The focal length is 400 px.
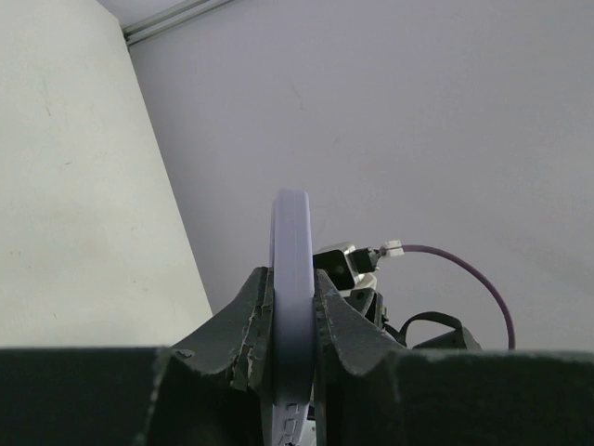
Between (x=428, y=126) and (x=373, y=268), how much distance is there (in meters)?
0.434

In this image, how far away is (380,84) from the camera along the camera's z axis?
0.742 metres

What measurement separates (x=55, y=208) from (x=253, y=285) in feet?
1.411

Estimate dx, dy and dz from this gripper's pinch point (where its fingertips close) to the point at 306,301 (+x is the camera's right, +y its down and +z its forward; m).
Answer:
(0.003, 0.001, -0.043)

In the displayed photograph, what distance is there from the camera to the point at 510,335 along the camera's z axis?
27.38 inches

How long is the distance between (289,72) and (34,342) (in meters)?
0.607

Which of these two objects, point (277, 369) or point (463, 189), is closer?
point (277, 369)

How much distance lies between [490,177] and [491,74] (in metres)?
0.181

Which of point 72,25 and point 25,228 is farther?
point 72,25

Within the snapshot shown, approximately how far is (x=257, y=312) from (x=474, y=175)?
70.4cm

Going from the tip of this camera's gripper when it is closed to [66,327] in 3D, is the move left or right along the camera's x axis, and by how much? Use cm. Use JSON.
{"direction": "left", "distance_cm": 23.8}

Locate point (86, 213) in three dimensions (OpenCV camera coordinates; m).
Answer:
(-0.265, -0.012, 0.507)

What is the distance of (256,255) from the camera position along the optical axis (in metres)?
0.776

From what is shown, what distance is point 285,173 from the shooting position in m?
0.769

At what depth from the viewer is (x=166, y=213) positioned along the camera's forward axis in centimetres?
72.1

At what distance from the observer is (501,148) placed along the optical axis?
70.6cm

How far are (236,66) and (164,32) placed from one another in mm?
170

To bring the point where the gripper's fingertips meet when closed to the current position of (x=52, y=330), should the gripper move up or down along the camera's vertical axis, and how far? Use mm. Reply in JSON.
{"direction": "down", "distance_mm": 86}

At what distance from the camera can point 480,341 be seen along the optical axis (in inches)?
27.85

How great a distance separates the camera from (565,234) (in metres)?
0.687

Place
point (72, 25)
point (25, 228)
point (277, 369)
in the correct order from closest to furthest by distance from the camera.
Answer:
point (277, 369)
point (25, 228)
point (72, 25)

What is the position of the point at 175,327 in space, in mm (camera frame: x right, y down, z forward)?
(-187, 161, 620)

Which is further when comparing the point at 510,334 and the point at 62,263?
the point at 510,334

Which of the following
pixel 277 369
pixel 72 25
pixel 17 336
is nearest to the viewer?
pixel 277 369

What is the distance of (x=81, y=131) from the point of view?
0.555 meters

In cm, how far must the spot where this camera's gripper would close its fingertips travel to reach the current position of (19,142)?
43.3

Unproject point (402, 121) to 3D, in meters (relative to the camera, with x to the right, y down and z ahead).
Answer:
(0.192, -0.185, 0.735)
